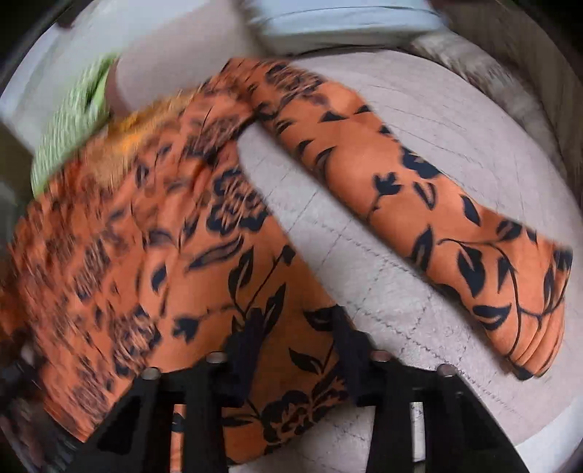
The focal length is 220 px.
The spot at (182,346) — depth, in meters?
About 0.119m.
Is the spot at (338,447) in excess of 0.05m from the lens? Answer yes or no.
Yes.
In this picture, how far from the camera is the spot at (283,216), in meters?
About 0.147m.
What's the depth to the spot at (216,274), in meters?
About 0.135m.
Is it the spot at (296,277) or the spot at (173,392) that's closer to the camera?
The spot at (173,392).
